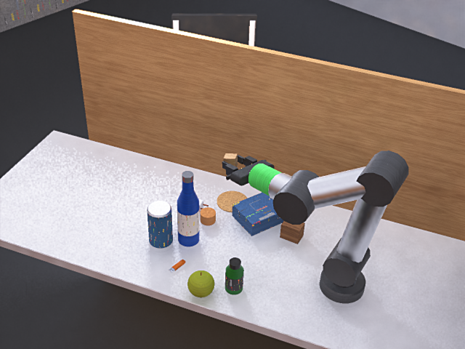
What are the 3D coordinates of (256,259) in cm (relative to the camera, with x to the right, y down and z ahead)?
(6.6, 23.1, 175.5)

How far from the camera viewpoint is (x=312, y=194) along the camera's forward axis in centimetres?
143.8

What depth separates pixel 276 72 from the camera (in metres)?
1.995

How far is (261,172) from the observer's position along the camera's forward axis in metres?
1.537

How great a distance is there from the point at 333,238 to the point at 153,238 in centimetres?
50.4

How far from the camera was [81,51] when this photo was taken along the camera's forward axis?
223.9 cm

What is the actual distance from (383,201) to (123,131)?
1.240 metres

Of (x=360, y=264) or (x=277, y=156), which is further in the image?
(x=277, y=156)

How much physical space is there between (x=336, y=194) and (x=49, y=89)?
316.5 cm

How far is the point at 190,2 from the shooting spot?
5.335 meters

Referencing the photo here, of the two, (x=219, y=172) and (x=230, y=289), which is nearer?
(x=230, y=289)

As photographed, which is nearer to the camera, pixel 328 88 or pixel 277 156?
pixel 328 88

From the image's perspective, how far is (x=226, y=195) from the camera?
6.424 ft

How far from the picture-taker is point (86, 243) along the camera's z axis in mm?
1783

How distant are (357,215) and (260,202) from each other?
43.5 centimetres

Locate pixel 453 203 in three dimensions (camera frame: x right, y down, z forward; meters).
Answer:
(0.693, 0.090, 2.030)

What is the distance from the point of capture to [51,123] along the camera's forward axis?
3.896 metres
